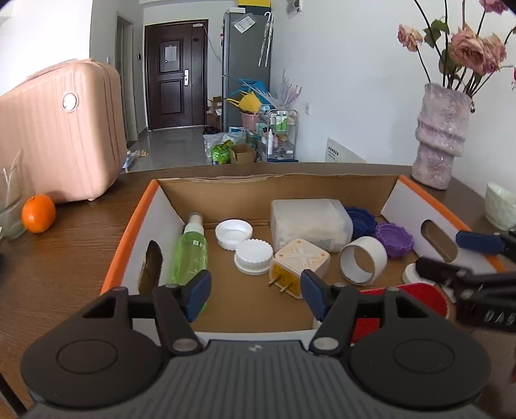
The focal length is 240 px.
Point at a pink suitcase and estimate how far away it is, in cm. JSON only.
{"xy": [64, 128], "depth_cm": 25.7}
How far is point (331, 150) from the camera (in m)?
1.37
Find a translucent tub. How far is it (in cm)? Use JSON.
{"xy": [309, 222], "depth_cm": 24.5}
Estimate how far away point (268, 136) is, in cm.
189.9
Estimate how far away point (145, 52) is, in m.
3.29
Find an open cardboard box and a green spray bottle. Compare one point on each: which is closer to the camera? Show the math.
Open cardboard box: at (129, 238), depth ≈ 16.1 cm
Green spray bottle: at (190, 251), depth ≈ 21.8 cm
Depths: 16.1 < 21.8
Answer: open cardboard box
